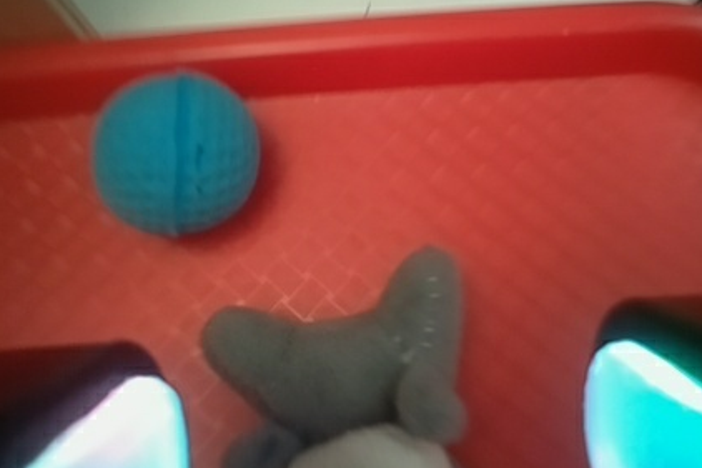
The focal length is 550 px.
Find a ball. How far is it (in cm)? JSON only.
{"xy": [178, 154], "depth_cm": 14.4}
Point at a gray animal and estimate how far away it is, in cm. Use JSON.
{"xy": [358, 418], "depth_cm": 12.6}
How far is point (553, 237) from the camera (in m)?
0.169
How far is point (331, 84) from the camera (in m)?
0.180
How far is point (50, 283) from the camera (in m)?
0.163
